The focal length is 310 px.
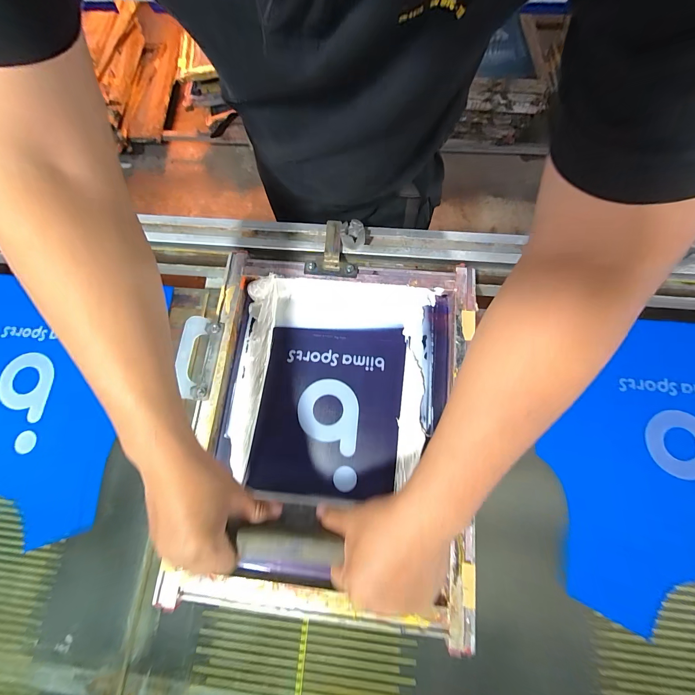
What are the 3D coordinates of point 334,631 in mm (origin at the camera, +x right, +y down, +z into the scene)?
(-17, 366, 399)

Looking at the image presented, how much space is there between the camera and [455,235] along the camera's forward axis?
50.8cm

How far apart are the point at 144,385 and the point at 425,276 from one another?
1.294 feet

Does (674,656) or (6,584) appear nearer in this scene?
(674,656)

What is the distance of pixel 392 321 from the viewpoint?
489 millimetres

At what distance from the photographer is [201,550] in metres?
0.265

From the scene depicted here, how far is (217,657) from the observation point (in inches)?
15.69

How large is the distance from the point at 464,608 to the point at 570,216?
43.6 cm

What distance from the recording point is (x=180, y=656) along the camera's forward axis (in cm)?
39.7

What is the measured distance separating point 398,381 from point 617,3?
392 millimetres

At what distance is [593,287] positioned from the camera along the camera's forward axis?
191 millimetres

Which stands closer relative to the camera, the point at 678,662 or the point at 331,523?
the point at 331,523

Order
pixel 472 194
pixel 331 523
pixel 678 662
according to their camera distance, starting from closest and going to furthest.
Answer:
pixel 331 523 → pixel 678 662 → pixel 472 194

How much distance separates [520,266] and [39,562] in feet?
2.287

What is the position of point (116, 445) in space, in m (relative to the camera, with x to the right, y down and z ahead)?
(-0.355, 0.150, 0.475)

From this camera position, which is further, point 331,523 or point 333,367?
point 333,367

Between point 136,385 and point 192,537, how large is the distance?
0.137 metres

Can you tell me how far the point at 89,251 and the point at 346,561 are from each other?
322 mm

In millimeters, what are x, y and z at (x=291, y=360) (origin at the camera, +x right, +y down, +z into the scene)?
(-87, 20, 484)

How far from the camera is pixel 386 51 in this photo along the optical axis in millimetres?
211

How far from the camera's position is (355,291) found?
493 millimetres

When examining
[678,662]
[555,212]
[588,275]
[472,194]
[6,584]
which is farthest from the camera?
[472,194]

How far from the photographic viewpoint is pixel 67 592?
41.8 centimetres
